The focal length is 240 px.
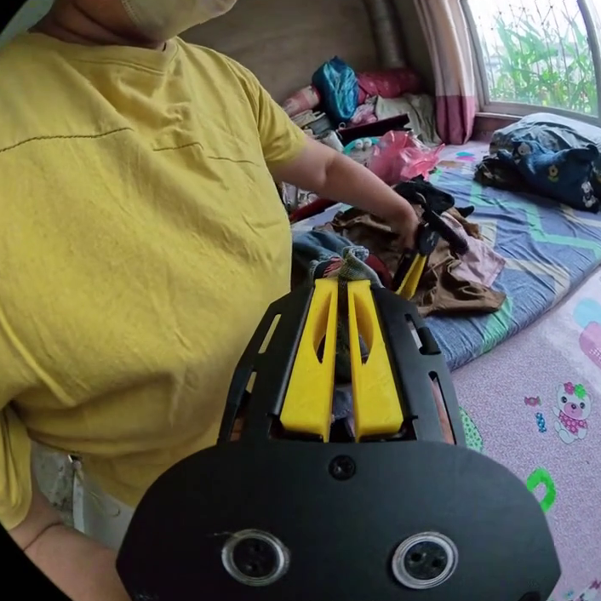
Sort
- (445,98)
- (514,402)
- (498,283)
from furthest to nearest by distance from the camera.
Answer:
(445,98) > (498,283) > (514,402)

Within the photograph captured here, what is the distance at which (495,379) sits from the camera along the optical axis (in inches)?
16.35

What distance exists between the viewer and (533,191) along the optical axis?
67.6 centimetres

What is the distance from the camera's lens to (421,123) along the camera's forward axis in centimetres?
161.9

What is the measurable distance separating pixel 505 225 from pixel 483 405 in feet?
2.19

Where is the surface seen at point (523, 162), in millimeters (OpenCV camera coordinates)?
(1001, -628, 656)

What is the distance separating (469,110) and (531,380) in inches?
86.47

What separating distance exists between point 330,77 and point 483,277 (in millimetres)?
2042

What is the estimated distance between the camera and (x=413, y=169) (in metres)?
1.00

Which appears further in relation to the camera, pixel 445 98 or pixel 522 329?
pixel 445 98

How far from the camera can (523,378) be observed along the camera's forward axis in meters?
0.38

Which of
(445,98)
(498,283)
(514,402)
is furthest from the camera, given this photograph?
(445,98)

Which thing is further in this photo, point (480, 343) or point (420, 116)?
point (420, 116)

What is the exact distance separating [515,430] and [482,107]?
8.316 feet

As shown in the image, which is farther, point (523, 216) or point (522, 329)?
point (523, 216)

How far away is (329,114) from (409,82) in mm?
923

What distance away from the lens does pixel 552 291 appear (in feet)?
1.35

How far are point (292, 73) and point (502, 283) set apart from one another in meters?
2.61

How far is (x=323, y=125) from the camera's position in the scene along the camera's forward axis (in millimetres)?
1714

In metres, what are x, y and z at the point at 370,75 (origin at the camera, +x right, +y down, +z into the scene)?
(0.573, -2.098, 1.541)

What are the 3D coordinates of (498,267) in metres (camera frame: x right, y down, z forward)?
(0.575, -0.088, 0.538)

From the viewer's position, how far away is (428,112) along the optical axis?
1.57 metres

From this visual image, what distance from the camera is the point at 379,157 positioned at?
112.5 centimetres
